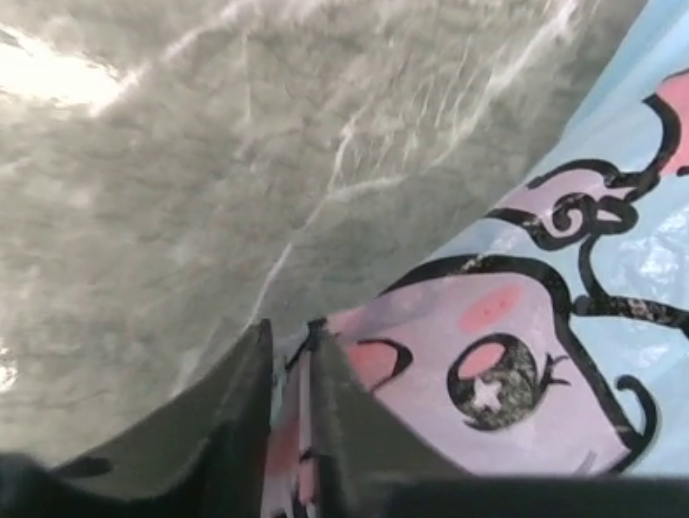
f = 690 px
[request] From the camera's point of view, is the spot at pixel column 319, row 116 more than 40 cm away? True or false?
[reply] false
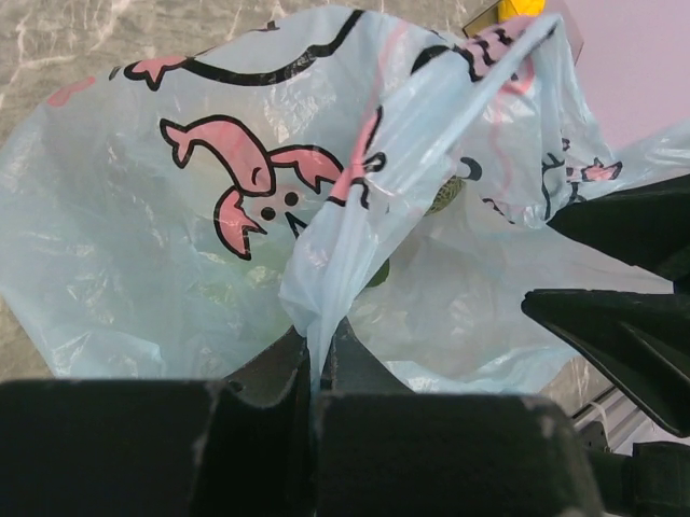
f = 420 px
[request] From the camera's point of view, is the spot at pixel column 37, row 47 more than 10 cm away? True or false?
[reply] true
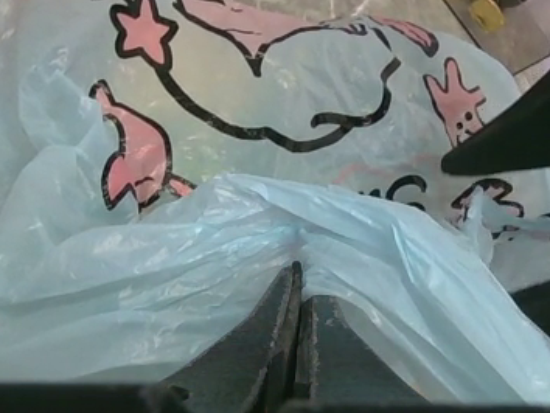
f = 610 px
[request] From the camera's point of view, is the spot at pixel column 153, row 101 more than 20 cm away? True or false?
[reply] true
